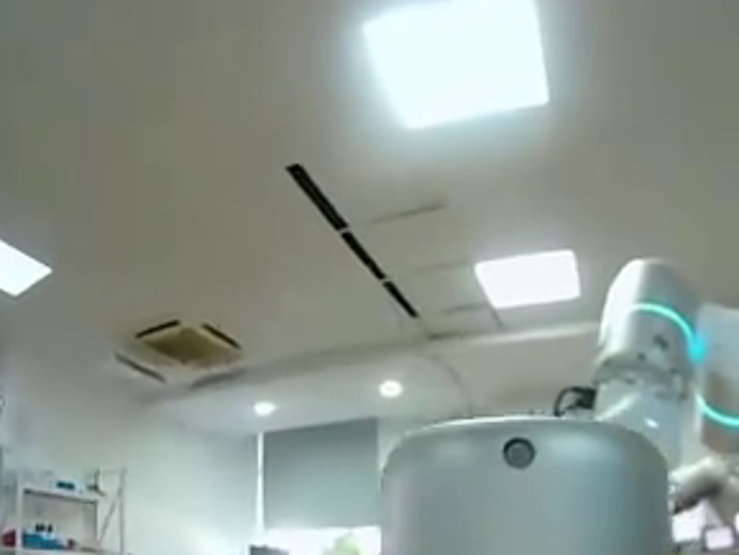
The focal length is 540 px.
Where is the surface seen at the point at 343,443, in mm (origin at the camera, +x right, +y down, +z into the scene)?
(-295, 1646, 5348)

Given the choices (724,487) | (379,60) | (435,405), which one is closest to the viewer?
(724,487)

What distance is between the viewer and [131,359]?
4468 millimetres

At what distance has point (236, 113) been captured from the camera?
7.437 feet

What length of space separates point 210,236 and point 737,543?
499.7cm

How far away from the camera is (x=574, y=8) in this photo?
5.639 feet

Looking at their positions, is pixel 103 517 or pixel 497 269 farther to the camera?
pixel 103 517

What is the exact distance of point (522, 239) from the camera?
118.96 inches

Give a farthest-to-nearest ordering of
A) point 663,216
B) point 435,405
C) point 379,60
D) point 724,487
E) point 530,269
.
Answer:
1. point 435,405
2. point 530,269
3. point 663,216
4. point 379,60
5. point 724,487

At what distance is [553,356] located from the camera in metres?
4.277

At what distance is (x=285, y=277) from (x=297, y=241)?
0.402m

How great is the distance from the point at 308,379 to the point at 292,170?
2.535 metres

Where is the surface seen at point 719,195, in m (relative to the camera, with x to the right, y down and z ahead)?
(1.776, -0.538, 2.439)

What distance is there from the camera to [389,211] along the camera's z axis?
285.8cm

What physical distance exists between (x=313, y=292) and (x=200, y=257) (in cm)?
81.7

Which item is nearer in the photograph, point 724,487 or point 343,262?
point 724,487

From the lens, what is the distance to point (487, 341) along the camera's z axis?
407.5 cm

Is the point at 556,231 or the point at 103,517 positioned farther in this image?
the point at 103,517

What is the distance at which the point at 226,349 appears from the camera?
437.3cm

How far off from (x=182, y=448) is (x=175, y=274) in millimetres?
2679

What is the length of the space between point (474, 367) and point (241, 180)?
270.4 centimetres

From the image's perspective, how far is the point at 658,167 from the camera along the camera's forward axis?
2.361 metres

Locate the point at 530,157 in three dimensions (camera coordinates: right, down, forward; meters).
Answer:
(0.710, -0.584, 2.442)
